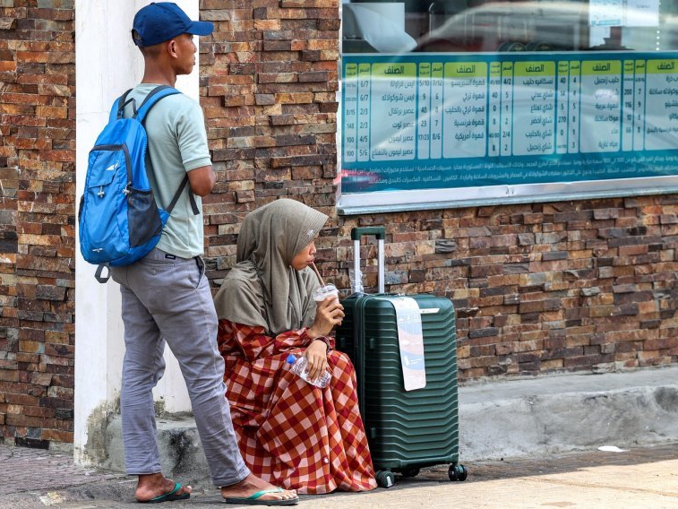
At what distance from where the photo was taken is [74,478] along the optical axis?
38.3 feet

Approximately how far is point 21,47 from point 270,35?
1.14 meters

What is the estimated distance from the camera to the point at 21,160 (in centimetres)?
1251

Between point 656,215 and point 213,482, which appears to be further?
point 656,215

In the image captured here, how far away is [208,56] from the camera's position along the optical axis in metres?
12.3

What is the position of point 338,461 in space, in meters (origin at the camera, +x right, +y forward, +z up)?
(0.00, 11.49, -0.85)

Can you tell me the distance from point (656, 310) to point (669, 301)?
0.43 feet

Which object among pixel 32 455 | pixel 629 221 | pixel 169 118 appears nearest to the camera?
pixel 169 118

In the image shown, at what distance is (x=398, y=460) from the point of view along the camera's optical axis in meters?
11.9

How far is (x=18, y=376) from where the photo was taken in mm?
12724

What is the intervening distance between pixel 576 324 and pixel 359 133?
78.0 inches

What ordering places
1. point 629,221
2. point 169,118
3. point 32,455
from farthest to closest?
1. point 629,221
2. point 32,455
3. point 169,118

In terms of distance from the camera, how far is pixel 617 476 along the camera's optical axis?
497 inches

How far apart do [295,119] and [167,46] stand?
241 cm

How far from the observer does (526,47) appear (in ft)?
47.2

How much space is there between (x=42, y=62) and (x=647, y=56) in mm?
4151

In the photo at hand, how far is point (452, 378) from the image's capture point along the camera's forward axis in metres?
12.3

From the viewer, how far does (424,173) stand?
45.5 feet

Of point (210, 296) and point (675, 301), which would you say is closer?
point (210, 296)

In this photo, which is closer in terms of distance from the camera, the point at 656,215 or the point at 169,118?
the point at 169,118

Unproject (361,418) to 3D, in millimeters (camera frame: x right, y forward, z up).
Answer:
(94, 11781, -689)

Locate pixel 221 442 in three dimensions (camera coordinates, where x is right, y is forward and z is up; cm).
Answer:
(-45, 1075, -72)

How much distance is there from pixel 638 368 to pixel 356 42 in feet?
9.52
